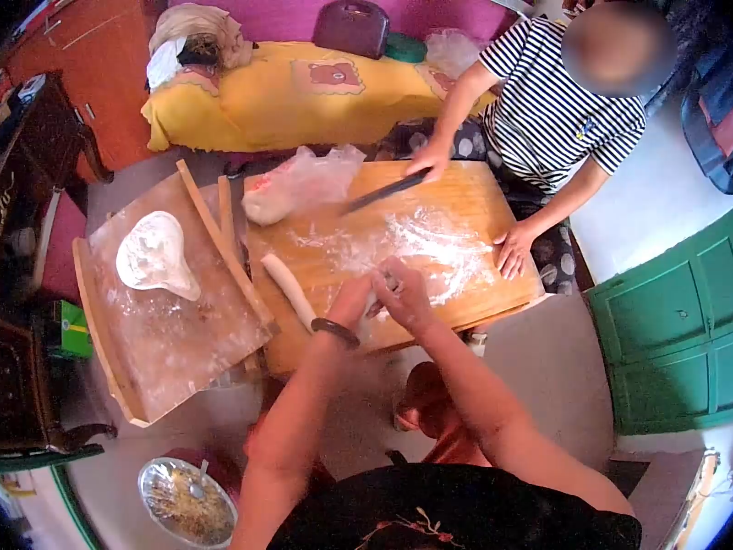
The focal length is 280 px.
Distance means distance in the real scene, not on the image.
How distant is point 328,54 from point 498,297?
1.092 metres

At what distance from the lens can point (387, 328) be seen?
538mm

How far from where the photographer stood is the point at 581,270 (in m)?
1.216

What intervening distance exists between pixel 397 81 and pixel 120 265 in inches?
41.20

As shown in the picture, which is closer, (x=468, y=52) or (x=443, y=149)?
(x=443, y=149)

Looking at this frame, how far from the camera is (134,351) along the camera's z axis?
0.337m

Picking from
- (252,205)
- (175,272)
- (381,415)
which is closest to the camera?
(175,272)

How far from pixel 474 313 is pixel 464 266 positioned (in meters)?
0.108

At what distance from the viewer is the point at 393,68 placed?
92.8 centimetres

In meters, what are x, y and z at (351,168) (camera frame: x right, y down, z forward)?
(-0.030, -0.214, 0.542)

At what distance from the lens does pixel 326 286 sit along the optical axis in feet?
1.792

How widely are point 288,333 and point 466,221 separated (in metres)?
0.495

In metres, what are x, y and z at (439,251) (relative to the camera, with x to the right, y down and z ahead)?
(0.164, -0.053, 0.619)

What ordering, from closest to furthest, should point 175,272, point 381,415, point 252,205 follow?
1. point 175,272
2. point 252,205
3. point 381,415

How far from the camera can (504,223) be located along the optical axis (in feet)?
2.302

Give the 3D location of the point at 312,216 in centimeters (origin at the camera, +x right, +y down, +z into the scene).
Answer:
(-11.3, -12.1, 57.5)

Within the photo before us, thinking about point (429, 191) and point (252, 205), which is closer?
point (252, 205)

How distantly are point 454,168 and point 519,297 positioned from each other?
38.2 cm

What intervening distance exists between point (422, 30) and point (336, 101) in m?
0.650

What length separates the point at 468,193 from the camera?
27.75 inches

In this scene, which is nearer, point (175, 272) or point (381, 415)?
point (175, 272)

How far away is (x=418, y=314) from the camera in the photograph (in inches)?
15.69

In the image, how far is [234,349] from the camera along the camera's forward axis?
383 mm
